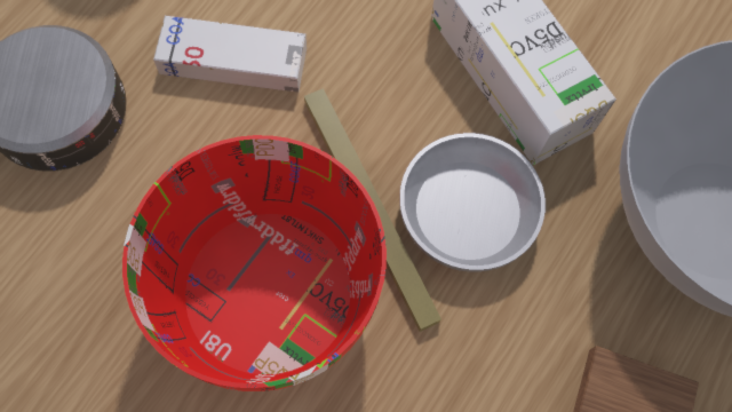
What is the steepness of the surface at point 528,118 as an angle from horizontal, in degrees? 90
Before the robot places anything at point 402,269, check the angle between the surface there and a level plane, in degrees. 0
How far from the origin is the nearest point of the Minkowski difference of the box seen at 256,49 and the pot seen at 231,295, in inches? 2.9
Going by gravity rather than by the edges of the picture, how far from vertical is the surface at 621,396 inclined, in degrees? 90
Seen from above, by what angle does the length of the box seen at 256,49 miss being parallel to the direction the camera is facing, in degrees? 87
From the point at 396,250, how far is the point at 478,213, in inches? 2.2
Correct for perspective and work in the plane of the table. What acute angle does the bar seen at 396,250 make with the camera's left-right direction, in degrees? 65
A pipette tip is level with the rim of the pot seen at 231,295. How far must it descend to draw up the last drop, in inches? 2.9
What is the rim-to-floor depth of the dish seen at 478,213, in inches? 0.7
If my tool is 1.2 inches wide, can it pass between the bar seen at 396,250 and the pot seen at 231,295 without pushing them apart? no
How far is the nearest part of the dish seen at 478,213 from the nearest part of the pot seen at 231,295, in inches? 1.2
